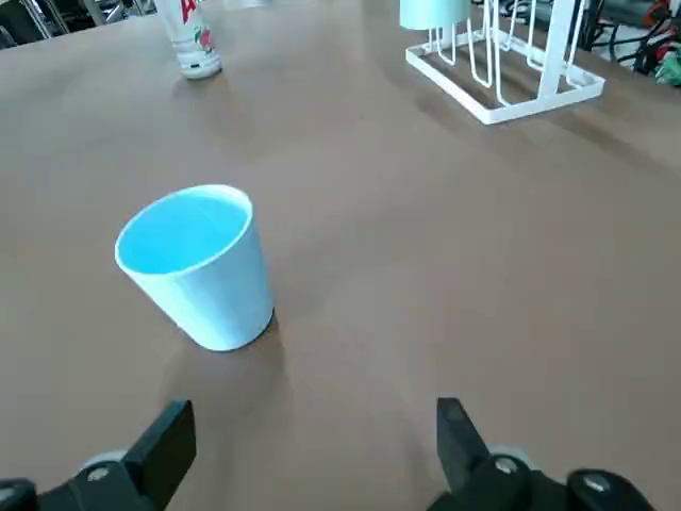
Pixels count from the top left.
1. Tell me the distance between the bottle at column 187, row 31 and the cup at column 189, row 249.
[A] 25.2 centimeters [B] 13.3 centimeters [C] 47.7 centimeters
C
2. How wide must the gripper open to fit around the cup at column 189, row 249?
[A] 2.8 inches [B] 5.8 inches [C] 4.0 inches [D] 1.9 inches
C
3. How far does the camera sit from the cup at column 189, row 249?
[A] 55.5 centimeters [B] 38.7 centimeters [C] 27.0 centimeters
C
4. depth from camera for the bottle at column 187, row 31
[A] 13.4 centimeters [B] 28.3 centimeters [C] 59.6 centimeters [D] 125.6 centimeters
C
